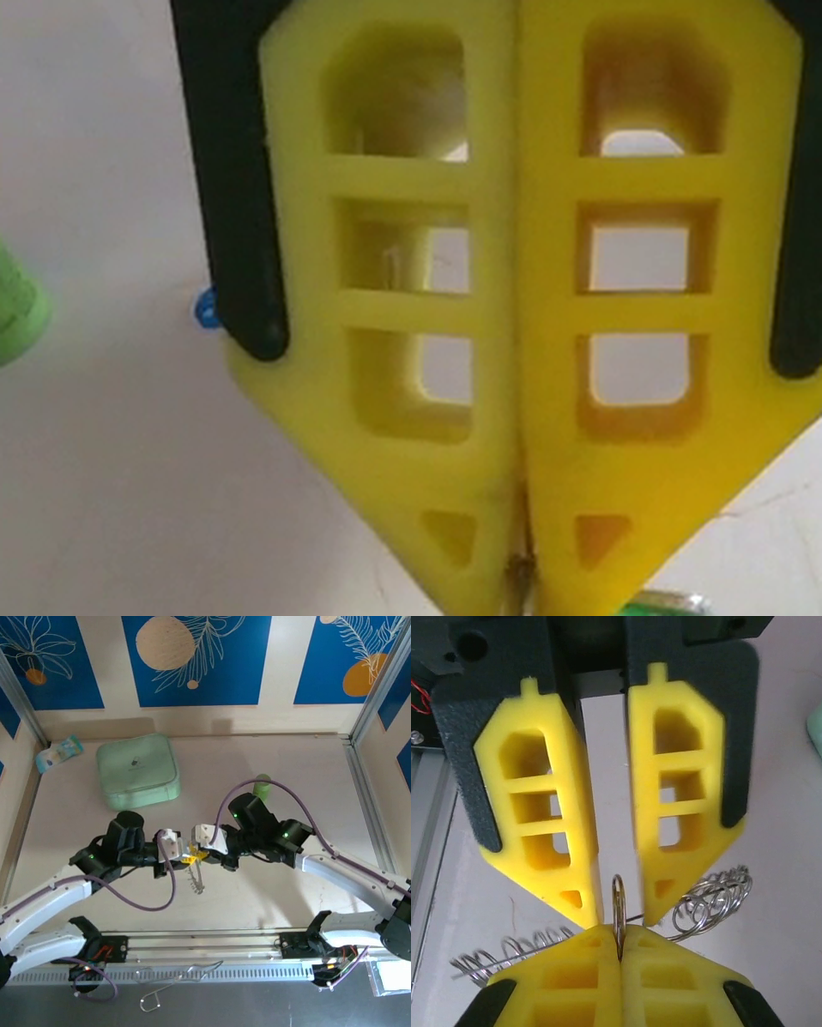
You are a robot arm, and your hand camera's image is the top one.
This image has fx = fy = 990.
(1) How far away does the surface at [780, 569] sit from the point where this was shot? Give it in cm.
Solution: Its depth is about 28.6 centimeters.
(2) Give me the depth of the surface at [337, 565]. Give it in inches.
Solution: Maybe 13.0 inches.
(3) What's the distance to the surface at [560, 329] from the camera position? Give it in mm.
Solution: I'd estimate 76 millimeters.
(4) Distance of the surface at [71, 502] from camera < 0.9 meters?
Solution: Yes
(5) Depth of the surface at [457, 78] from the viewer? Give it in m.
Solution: The depth is 0.077 meters.
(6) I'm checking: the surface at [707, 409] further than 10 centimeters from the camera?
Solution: No
